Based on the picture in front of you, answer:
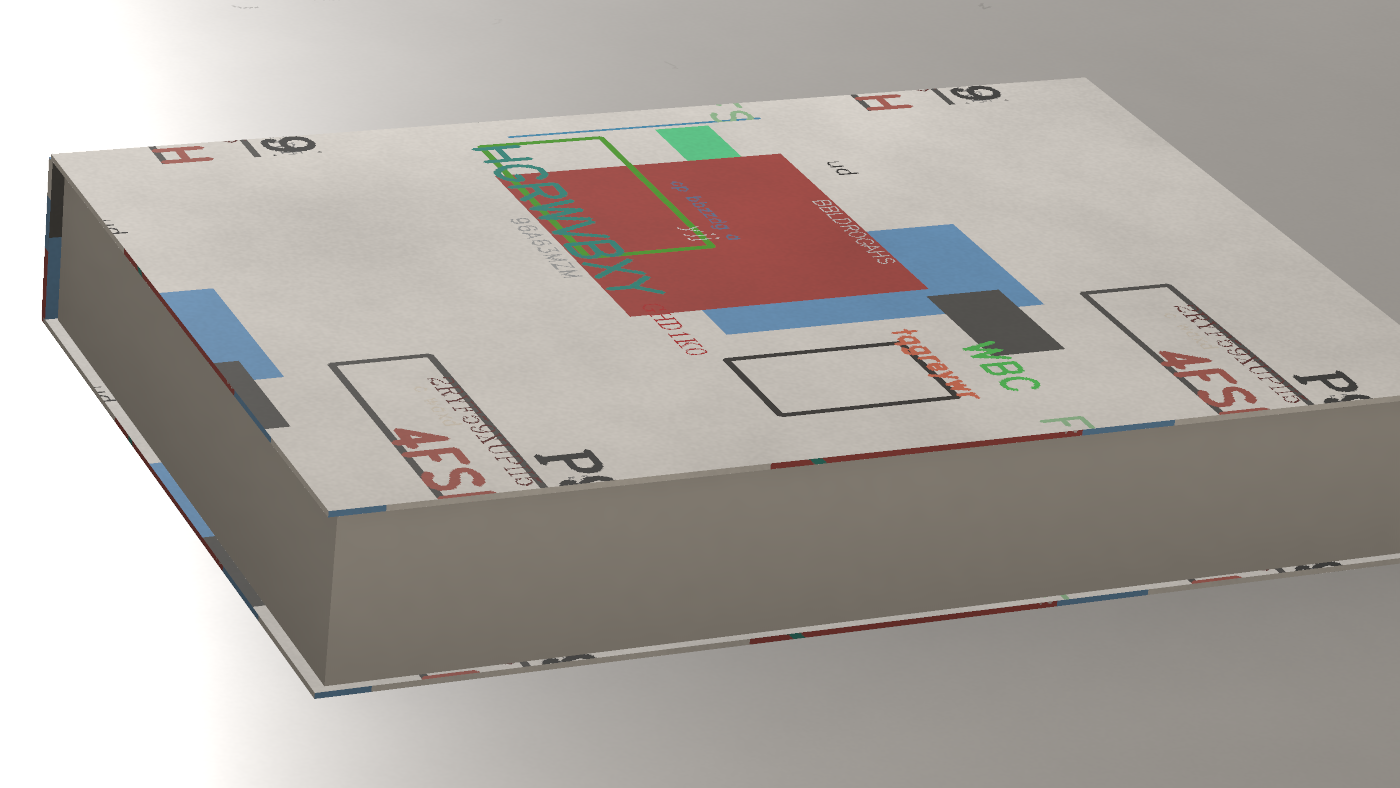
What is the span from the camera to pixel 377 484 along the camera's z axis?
687mm

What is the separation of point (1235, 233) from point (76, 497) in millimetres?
200

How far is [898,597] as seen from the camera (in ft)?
2.390

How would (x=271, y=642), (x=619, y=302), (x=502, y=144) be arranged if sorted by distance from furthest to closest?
(x=502, y=144) → (x=619, y=302) → (x=271, y=642)

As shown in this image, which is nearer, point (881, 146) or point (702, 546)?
point (702, 546)

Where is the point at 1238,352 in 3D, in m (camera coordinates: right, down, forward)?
(0.085, -0.007, 0.759)

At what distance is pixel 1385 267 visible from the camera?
87.5 cm

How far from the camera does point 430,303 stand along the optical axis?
29.33 inches

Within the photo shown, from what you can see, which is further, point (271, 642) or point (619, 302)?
point (619, 302)

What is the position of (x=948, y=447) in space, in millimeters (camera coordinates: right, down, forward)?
(37, 8, 718)

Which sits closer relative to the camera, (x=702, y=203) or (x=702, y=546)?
(x=702, y=546)

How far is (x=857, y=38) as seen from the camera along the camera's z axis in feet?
3.128

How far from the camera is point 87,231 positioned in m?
0.776

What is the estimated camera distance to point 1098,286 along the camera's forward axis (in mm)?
777

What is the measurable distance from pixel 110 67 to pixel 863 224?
0.178 m

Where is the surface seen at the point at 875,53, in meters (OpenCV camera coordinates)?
(0.034, -0.067, 0.947)

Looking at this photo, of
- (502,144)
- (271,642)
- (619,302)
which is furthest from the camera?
(502,144)

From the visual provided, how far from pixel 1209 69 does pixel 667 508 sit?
287 mm

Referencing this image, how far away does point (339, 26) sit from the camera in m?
0.931

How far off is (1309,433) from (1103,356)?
1.34 inches

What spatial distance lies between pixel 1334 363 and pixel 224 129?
226 millimetres

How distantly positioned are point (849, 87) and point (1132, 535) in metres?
0.207

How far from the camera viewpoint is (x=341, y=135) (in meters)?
0.802
